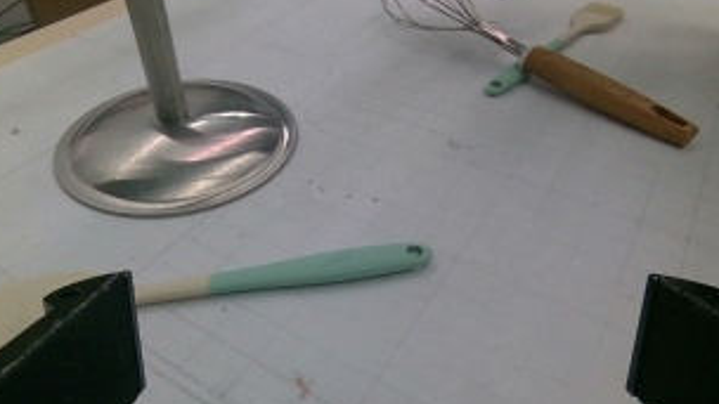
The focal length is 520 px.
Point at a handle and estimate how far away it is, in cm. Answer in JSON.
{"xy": [590, 86], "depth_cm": 33.8}
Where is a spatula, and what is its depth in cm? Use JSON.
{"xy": [8, 310], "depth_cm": 23.1}
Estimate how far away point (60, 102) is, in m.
0.357
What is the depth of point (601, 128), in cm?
33.1
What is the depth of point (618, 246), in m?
0.258
